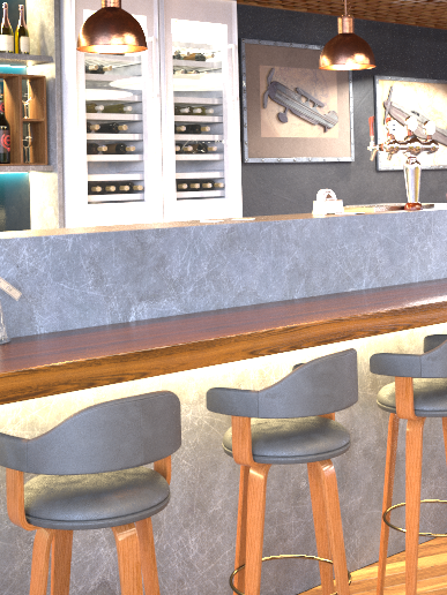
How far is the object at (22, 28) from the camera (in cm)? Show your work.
Edges: (22, 4), (22, 53)
Real size ≈ 26.4 cm
Apparent size = 53 - 4 = 49 px
Focal length ≈ 1020 px
Depth = focal length * real size / apparent size = 1020 * 26.4 / 49 = 549.6 cm
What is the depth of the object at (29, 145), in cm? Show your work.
Edges: (28, 122), (29, 163)
Real size ≈ 21.9 cm
Apparent size = sqrt((29 - 28)^2 + (163 - 122)^2) = 41 px
Depth = focal length * real size / apparent size = 1020 * 21.9 / 41 = 544.8 cm
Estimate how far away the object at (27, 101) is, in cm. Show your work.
Edges: (27, 79), (26, 118)
Real size ≈ 20.8 cm
Apparent size = sqrt((27 - 26)^2 + (118 - 79)^2) = 39 px
Depth = focal length * real size / apparent size = 1020 * 20.8 / 39 = 544.0 cm
